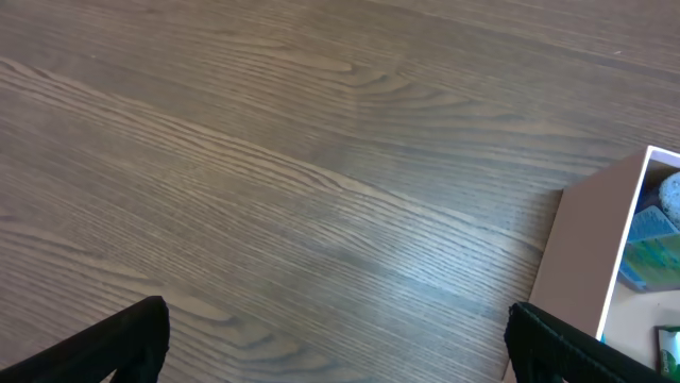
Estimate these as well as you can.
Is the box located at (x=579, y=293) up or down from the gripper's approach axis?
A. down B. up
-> A.
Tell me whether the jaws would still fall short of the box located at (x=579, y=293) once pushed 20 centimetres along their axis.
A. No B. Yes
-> A.
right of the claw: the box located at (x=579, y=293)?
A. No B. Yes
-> B.
